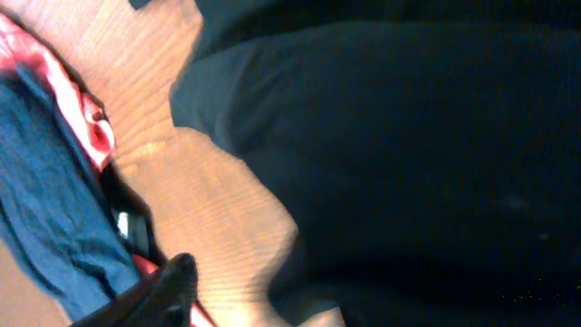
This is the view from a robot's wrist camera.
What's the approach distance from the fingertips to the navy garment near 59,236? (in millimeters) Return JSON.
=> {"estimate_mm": 174}
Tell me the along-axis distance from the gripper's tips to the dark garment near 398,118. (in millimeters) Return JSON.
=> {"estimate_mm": 98}
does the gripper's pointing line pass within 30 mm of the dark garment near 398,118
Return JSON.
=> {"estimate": false}
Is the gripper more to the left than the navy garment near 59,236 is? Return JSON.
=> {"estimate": false}
